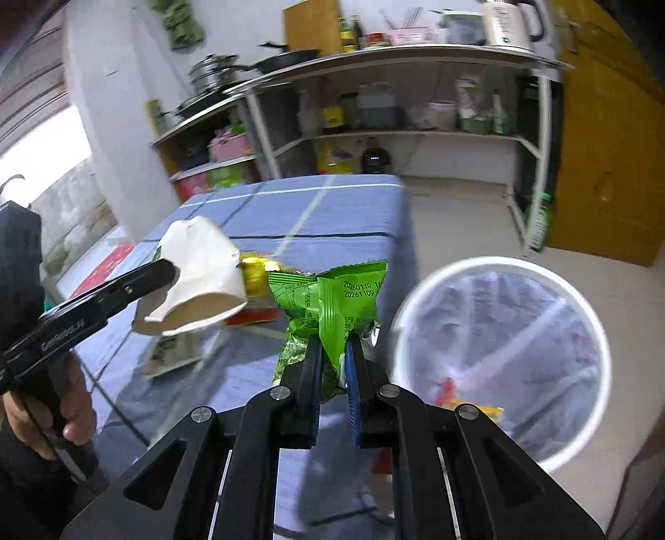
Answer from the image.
Estimate depth: the green wrapper located at 333,299.
A: 7cm
B: 22cm
C: 12cm
C
What depth does the camera see the white bin located at 499,357 at?
A: 44cm
B: 28cm
B
At what distance from the camera does pixel 468,389 appear?
A: 17cm
B: 32cm
B
Distance of pixel 407,89 from the lens?
A: 41cm
B: 28cm
C: 59cm
D: 87cm
D
